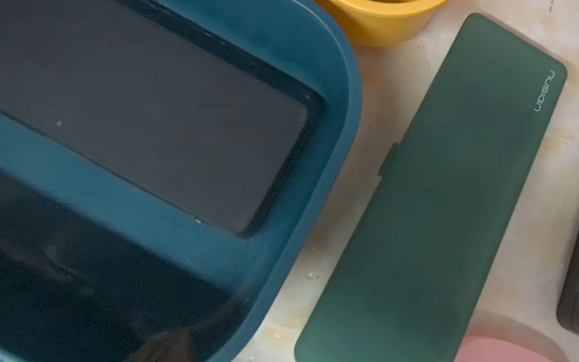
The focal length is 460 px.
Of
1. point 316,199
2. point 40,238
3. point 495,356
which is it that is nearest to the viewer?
point 316,199

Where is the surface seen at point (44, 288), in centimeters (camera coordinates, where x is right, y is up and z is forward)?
(-10.1, -4.0, 23.6)

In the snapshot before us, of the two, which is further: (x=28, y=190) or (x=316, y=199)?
(x=28, y=190)

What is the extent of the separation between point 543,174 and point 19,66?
0.920 feet

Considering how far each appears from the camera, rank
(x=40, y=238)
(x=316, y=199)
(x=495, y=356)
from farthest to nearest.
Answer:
(x=40, y=238) > (x=495, y=356) > (x=316, y=199)

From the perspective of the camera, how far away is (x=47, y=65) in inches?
9.56

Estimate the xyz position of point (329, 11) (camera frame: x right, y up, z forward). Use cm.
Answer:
(2.1, 8.0, 22.2)

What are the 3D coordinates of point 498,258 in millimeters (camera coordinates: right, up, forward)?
(119, -41, 246)

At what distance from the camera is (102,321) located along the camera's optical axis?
0.765ft

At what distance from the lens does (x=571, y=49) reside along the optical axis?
0.865 ft

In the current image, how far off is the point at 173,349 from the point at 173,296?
0.15 m

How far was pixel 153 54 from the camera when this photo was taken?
242mm

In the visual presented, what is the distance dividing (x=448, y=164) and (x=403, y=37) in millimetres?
74

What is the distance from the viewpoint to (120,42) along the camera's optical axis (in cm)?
24.3

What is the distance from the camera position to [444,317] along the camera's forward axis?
0.22 metres

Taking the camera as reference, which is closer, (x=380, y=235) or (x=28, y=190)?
(x=380, y=235)

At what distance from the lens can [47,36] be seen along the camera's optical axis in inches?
9.65

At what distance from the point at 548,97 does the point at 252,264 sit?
7.17 inches

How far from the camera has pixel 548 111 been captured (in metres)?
0.23

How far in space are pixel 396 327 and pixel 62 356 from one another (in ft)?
0.43

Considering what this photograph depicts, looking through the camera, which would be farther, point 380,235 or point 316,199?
point 380,235

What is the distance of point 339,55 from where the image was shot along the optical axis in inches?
7.99

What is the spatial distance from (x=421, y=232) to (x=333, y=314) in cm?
5.6
